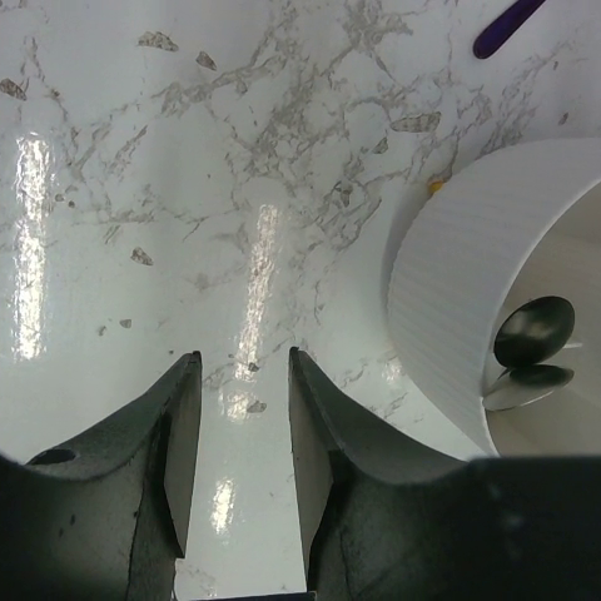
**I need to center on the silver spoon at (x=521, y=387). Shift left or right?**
Right

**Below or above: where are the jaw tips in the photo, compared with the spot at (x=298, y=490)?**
Above

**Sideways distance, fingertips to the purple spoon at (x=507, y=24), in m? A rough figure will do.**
Right: 0.13 m

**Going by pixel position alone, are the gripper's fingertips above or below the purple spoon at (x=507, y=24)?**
Below

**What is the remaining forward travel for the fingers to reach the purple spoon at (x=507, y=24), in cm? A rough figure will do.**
17 cm

